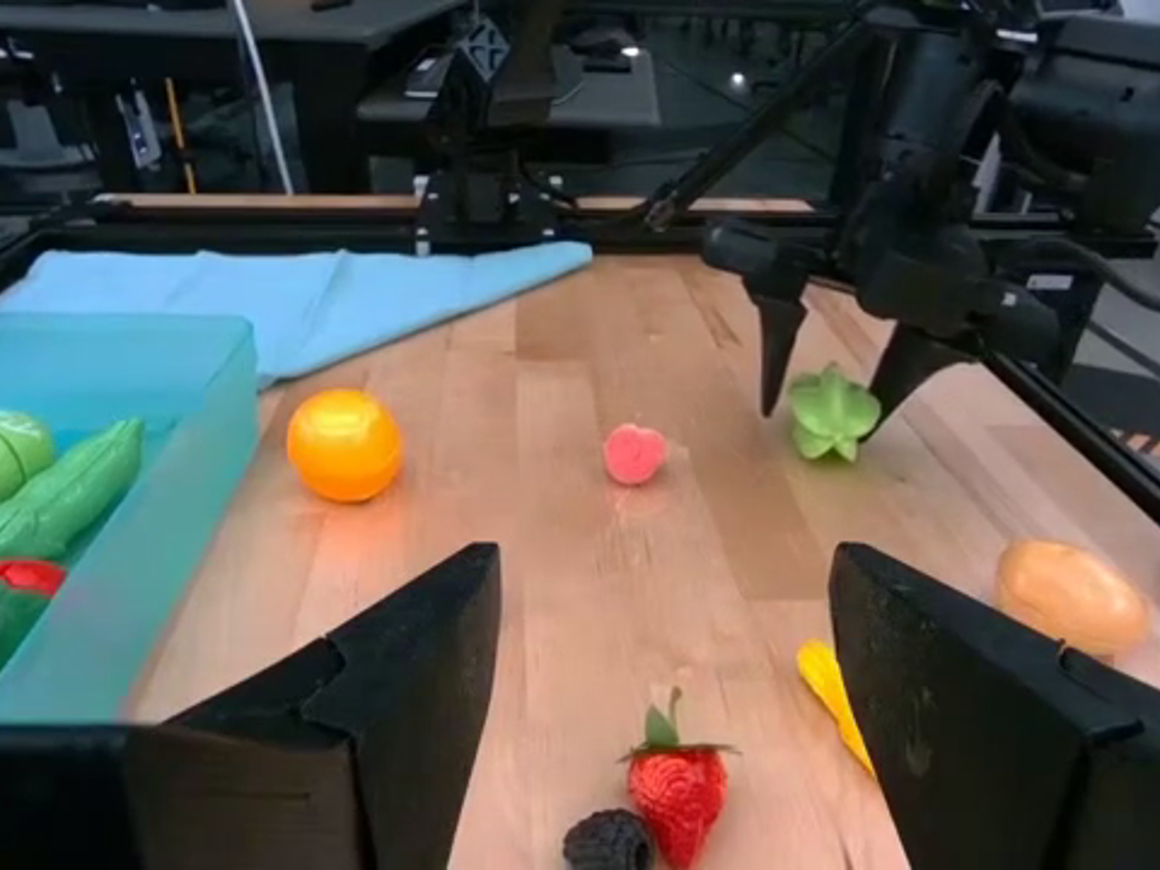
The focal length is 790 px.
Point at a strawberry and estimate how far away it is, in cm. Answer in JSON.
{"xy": [675, 772], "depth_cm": 24.4}
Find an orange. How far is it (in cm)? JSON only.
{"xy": [341, 436], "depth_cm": 37.0}
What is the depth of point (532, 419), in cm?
46.5
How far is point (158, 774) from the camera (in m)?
0.04
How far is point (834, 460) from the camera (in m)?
0.44
